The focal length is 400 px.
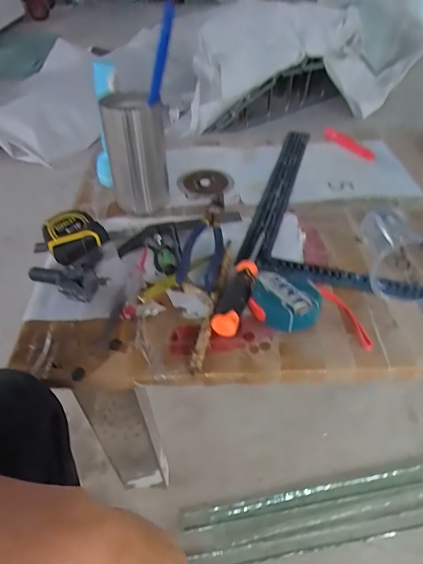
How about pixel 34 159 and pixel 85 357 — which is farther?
pixel 34 159

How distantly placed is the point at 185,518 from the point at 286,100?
1.866m

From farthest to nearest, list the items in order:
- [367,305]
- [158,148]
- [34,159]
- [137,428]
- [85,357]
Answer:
1. [34,159]
2. [137,428]
3. [158,148]
4. [367,305]
5. [85,357]

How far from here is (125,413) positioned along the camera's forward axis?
0.789 metres

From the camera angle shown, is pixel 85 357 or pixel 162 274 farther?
pixel 162 274

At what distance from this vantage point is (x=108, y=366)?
0.431 metres

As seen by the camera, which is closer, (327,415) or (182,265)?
(182,265)

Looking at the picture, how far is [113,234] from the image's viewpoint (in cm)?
58.0

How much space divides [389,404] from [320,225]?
45.4 cm

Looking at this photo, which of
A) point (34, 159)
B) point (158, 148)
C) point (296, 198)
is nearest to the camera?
point (158, 148)

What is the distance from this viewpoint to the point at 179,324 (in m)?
0.465

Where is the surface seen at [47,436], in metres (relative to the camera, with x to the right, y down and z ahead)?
(-0.142, 0.134, 0.346)

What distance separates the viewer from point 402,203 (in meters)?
0.632

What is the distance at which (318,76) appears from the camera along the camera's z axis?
186.8 centimetres

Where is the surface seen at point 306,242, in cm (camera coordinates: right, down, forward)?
(13.4, -5.6, 56.5)

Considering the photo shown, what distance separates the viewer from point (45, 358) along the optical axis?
43.4cm

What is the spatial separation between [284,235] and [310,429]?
0.450 metres

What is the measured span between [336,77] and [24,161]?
144.5 cm

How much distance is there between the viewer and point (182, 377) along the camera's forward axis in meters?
0.423

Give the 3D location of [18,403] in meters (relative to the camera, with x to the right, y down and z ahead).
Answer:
(-0.171, 0.108, 0.353)

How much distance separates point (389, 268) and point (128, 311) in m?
0.344

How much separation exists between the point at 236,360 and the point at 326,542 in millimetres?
453

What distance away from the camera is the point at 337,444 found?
0.805 metres
